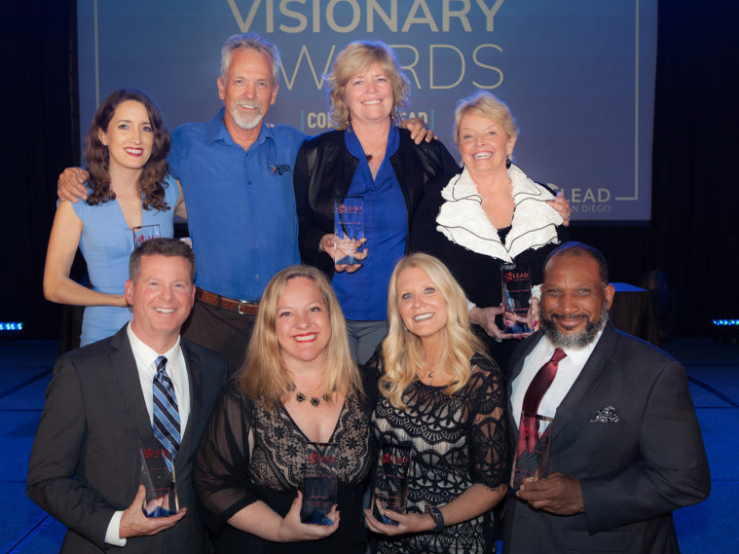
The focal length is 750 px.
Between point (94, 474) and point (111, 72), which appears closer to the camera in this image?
point (94, 474)

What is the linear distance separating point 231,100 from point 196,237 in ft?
1.86

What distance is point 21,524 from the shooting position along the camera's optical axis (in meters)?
3.64

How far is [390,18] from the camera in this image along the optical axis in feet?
23.5

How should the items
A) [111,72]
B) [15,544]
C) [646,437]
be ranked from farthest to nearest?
[111,72] → [15,544] → [646,437]

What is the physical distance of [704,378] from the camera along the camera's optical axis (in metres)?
6.54

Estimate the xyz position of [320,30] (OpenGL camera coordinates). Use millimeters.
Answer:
(-467, 2366, -7142)

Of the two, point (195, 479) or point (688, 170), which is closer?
point (195, 479)

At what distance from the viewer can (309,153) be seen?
3.01 metres

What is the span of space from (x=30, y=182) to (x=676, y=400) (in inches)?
319

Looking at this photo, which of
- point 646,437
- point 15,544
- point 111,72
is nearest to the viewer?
point 646,437

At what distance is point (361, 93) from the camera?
2879 mm

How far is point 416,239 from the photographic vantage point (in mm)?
2895

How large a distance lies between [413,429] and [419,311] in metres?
0.34

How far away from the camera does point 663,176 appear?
8170mm

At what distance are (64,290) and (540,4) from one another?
593cm

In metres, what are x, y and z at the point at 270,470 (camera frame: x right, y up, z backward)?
(-0.27, -0.53, -2.05)

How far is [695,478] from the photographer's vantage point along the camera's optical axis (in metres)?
1.87

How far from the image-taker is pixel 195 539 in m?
2.06

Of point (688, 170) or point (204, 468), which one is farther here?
point (688, 170)

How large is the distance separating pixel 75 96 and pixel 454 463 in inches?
282

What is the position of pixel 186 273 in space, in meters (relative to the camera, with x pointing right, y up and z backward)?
(-0.53, 0.01, -2.14)

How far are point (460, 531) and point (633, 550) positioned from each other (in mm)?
451
